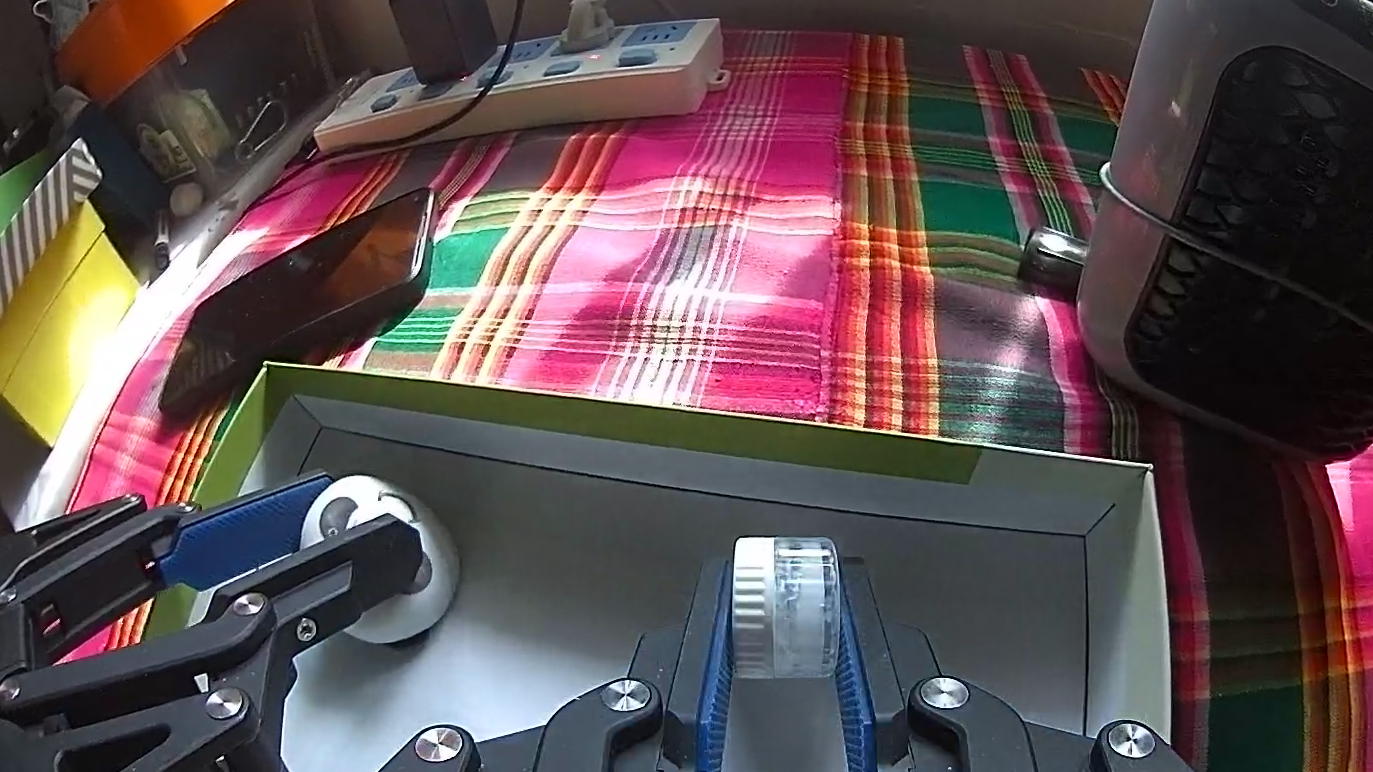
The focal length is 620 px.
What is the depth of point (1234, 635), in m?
0.120
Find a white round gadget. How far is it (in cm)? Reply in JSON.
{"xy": [788, 579], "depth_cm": 10.1}
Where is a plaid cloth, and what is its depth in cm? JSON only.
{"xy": [810, 245], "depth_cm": 20.3}
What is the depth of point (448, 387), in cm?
13.1
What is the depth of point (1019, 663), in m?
0.122
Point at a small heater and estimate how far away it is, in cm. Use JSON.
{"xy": [1216, 240], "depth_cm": 10.8}
